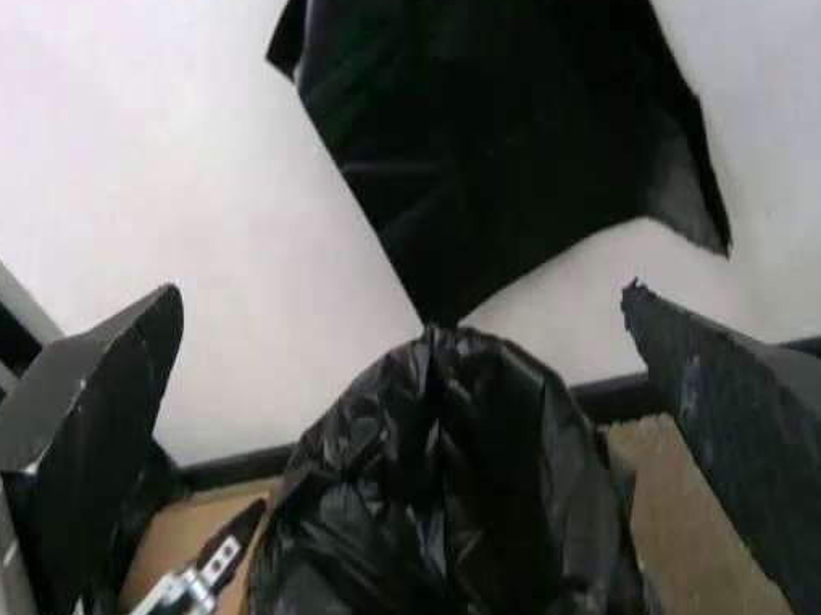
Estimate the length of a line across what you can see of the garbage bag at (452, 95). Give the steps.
Physical span ≈ 26.4 cm
Endpoints: (318, 130), (665, 40)
Span in the image = √((665 - 318)² + (130 - 40)²) = 358 px
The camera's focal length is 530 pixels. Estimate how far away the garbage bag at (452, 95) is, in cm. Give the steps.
Depth = focal length · physical span / span in the image = 530 · 26.4 / 358 = 39.1 cm
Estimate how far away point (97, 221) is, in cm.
70.2
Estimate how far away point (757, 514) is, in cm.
8.4
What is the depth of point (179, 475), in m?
1.020
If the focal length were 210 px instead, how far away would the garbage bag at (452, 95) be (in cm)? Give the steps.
Depth = focal length · physical span / span in the image = 210 · 26.4 / 358 = 15.5 cm
